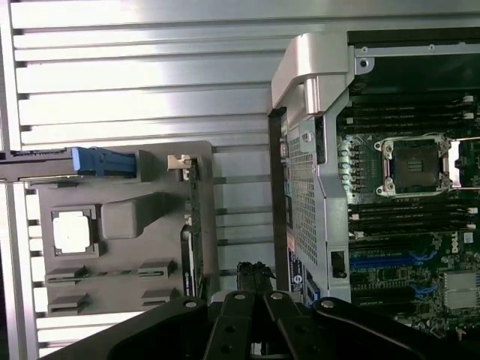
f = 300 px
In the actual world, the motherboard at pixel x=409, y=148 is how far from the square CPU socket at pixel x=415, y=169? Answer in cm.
2.8 cm or so.
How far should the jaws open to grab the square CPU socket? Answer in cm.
About 6.2 cm across.
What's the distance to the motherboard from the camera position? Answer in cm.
About 36.4 cm from the camera.
